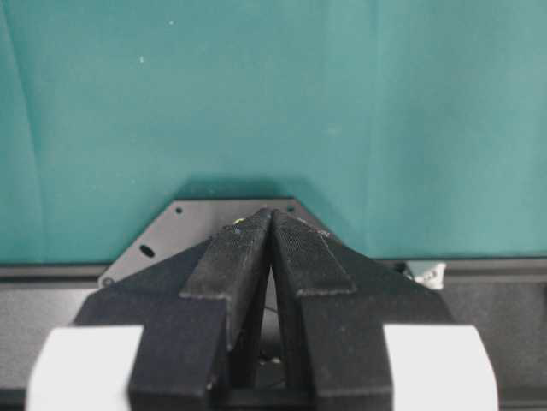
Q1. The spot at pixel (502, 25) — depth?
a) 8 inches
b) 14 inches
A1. b

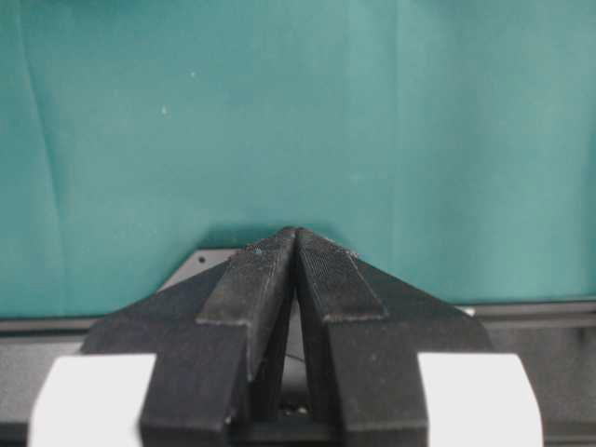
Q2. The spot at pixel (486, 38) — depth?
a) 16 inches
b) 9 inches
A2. a

